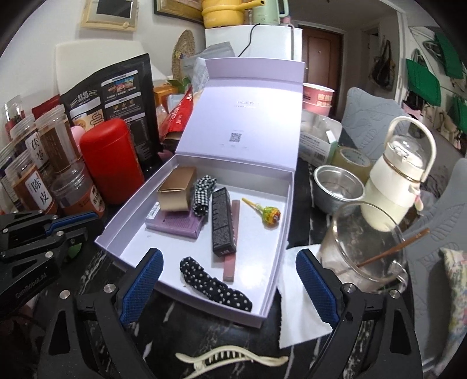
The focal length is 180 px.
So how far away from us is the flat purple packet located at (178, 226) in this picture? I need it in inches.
around 9.8 in

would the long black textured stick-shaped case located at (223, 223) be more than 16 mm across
yep

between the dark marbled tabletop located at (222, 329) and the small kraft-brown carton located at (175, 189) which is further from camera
the small kraft-brown carton

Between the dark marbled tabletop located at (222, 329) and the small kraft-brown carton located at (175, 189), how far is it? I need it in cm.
around 19.1 cm

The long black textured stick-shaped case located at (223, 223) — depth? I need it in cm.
around 23.1 cm

